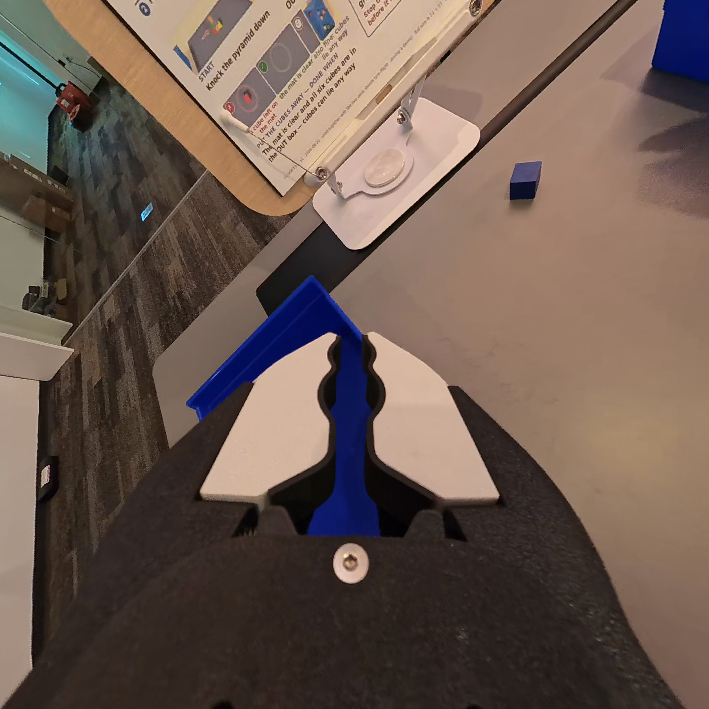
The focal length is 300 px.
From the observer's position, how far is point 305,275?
46.2 centimetres

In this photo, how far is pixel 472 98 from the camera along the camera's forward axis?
409mm

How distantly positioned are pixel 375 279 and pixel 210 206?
88.25 inches

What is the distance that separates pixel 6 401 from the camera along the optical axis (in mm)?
2296

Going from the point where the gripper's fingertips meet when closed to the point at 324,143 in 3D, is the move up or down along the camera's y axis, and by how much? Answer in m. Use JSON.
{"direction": "up", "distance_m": 0.198}

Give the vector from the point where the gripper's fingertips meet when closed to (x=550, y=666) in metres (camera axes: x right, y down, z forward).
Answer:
(0.027, 0.049, -0.105)

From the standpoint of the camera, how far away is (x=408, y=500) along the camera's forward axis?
0.068 m

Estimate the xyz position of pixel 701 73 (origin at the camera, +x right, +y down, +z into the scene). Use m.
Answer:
(0.330, -0.268, 0.283)

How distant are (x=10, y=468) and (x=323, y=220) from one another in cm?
296.8

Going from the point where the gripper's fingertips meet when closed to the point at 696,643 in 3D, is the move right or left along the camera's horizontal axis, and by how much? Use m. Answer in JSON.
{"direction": "right", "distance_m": 0.230}

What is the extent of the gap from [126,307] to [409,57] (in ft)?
8.990

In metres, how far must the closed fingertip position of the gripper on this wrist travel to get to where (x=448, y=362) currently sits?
0.210

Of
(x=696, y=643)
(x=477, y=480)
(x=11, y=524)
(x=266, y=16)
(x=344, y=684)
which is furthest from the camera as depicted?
(x=11, y=524)

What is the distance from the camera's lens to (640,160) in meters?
0.294

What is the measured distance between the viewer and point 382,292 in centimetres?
38.9

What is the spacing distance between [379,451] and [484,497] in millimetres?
25

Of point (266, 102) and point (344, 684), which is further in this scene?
point (266, 102)

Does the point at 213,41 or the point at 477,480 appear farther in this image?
the point at 213,41

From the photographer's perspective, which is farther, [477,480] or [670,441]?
[670,441]

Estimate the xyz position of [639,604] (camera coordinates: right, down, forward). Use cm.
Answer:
(20.7, 18.1, 21.5)

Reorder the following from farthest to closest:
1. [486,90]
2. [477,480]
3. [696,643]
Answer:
[486,90] > [696,643] > [477,480]

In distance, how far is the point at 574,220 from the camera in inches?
12.09

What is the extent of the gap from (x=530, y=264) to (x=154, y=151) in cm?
392.9

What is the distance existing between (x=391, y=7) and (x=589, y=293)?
1.007ft

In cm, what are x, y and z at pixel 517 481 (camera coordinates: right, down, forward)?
(3.7, 2.9, 6.7)

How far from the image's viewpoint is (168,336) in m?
1.918

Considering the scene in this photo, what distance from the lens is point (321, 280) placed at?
445 mm
